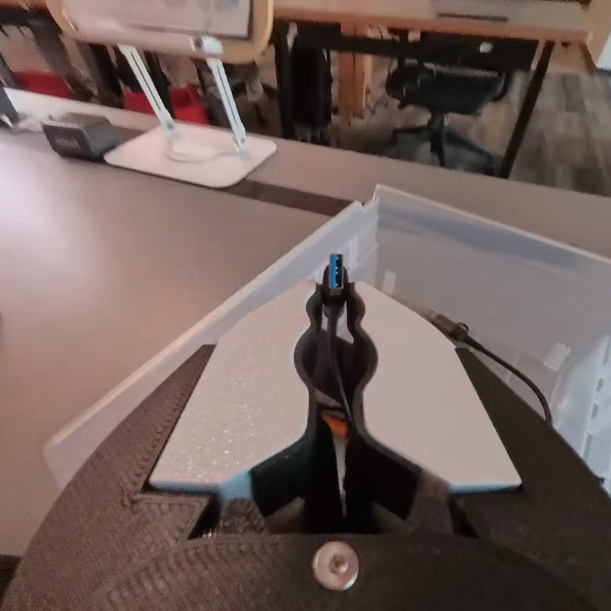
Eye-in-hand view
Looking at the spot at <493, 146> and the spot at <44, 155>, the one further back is the spot at <493, 146>.
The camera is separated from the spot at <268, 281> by 23.4 centimeters.
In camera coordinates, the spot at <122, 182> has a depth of 54.2 centimeters.
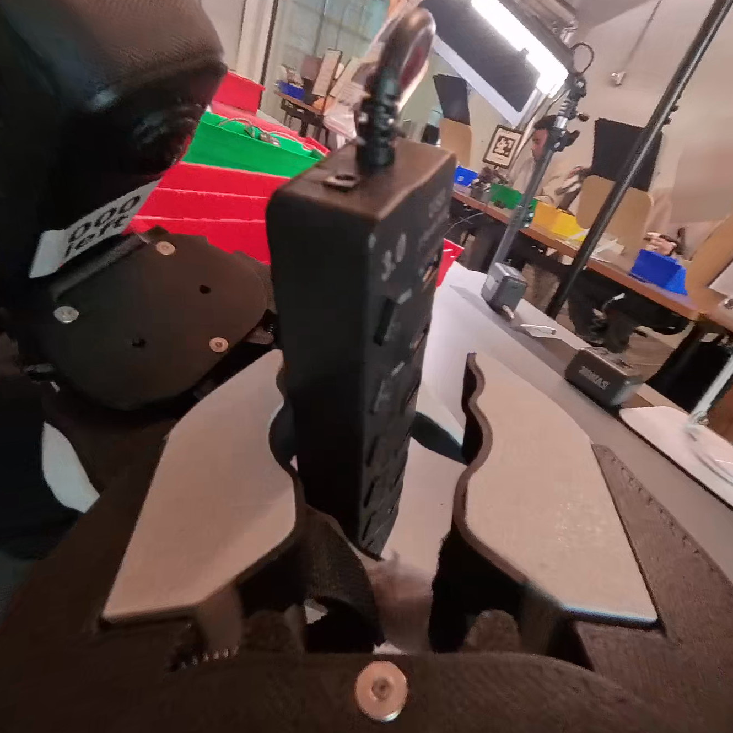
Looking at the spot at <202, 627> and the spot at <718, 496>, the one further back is the spot at <718, 496>.
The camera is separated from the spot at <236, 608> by 6.4 centimeters.
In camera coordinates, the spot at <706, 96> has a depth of 406.3 centimeters.
